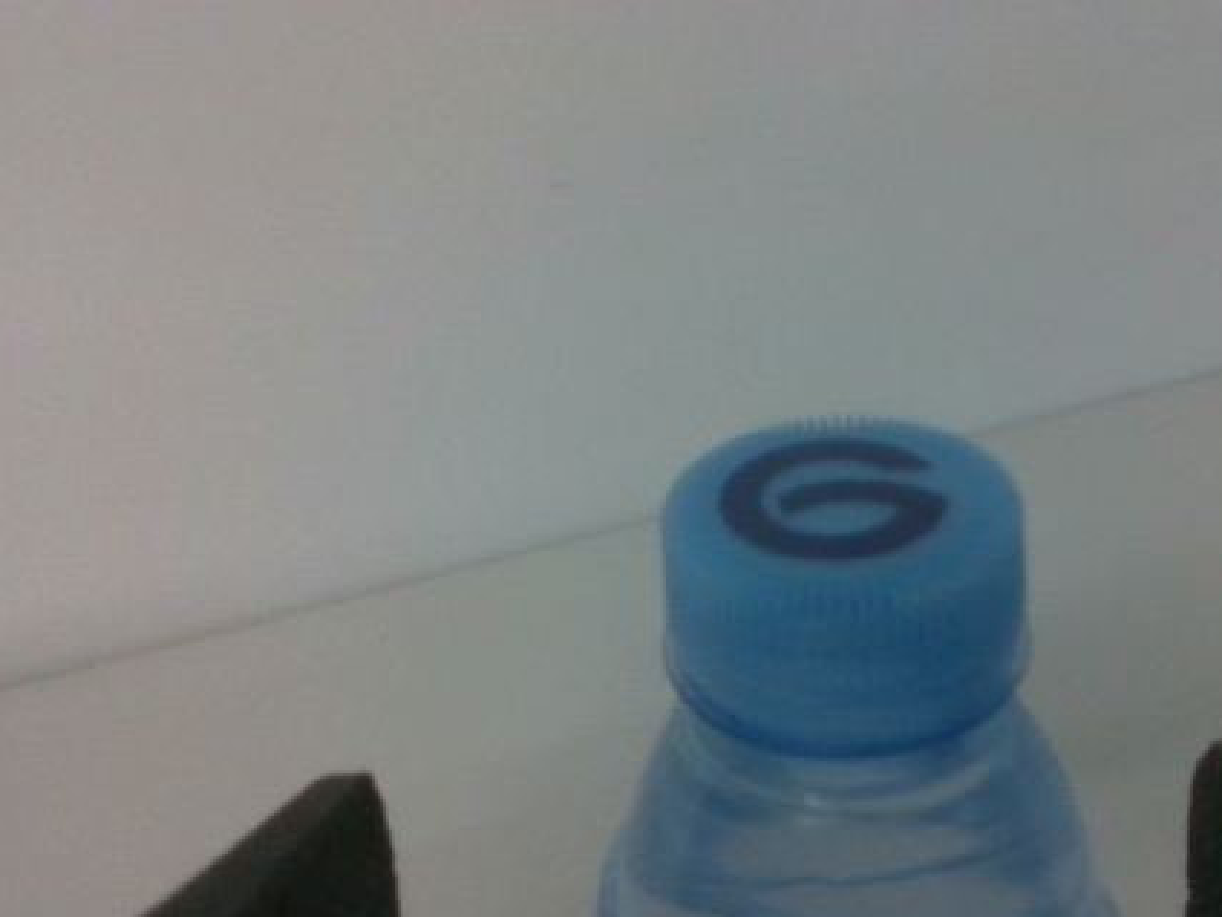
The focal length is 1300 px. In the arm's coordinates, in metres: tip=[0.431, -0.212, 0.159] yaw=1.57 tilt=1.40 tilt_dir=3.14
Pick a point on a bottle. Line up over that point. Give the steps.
Bottle: pixel (851, 892)
Where the gripper would land: below the picture
Offset right in the picture ≈ 0.015 m
Offset up in the picture ≈ 0.121 m
Picture right, in the arm's axes = (cos(yaw), sin(yaw)) = (cos(1.57), sin(1.57)) = (0.001, 1.000)
Picture up, in the arm's axes = (-sin(yaw), cos(yaw)) = (-1.000, 0.001)
Move = offset right × picture right + offset up × picture up = 0.015 × (0.001, 1.000) + 0.121 × (-1.000, 0.001) = (-0.121, 0.015) m
Goal = tip + move = (0.431, -0.212) + (-0.121, 0.015) = (0.310, -0.197) m
Length of the move = √((-0.121)² + 0.015²) = 0.122 m
Already lined up (within 0.02 m)? 0.122 ≥ 0.02, so no
